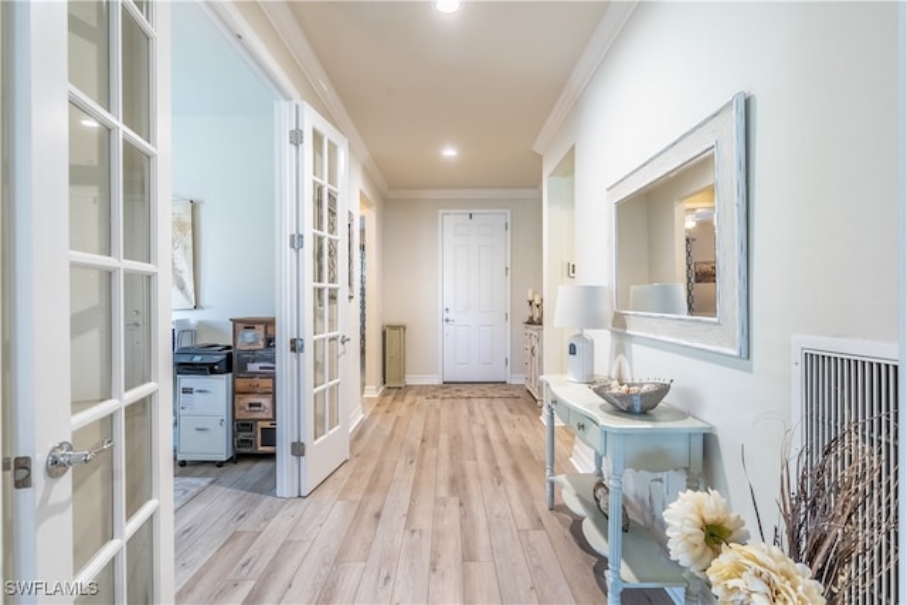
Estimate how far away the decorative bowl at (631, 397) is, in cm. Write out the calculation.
Edge pixels: (591, 388), (670, 388)
Actual span ≈ 31.2 cm
Apparent span = 670 - 591 = 79 px
Focal length ≈ 410 px
Depth = focal length · actual span / apparent span = 410 · 31.2 / 79 = 161.9 cm
